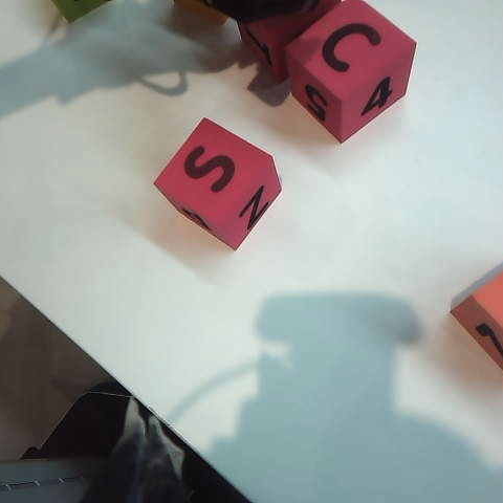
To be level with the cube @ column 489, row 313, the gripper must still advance 0.108m.
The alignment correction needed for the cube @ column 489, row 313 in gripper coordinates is 0.141m right and 0.054m down.
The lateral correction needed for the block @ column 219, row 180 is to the right.
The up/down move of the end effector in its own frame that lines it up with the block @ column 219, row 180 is 0.026m down.
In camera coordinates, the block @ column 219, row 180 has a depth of 0.270m.
